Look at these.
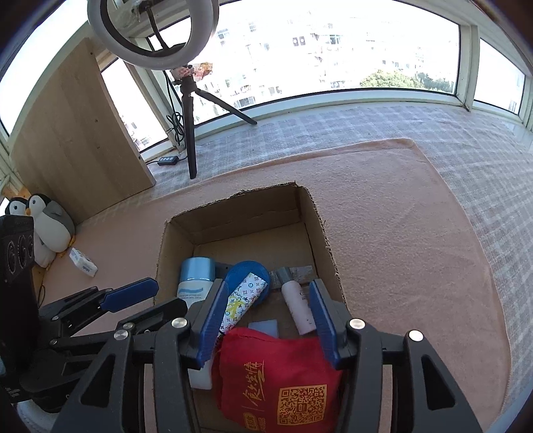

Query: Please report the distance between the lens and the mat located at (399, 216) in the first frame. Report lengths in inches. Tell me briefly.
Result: 8.8 inches from the camera.
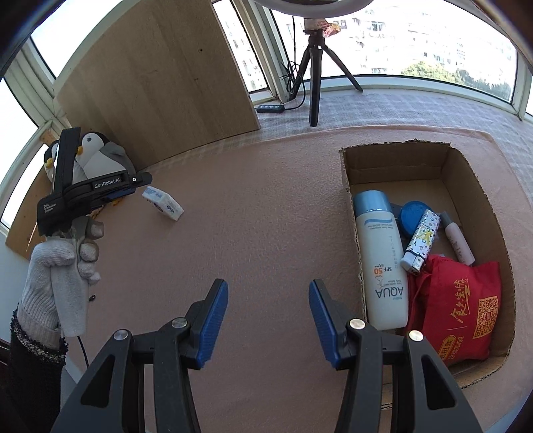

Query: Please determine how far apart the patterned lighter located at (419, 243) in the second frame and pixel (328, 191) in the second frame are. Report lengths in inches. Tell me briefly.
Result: 5.5 inches
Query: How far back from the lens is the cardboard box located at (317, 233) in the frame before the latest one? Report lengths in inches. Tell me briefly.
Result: Its depth is about 7.4 inches.
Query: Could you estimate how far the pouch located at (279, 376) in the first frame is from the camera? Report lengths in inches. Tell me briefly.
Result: 4.8 inches, roughly.
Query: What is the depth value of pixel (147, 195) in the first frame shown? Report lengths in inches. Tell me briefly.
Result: Approximately 15.4 inches.
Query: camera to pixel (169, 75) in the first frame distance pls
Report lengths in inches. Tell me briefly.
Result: Roughly 12.9 inches from the viewpoint.
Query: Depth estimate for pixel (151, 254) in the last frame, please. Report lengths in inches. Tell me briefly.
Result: Estimated at 12.4 inches.
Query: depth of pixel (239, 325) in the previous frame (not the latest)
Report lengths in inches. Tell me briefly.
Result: Maybe 7.9 inches.
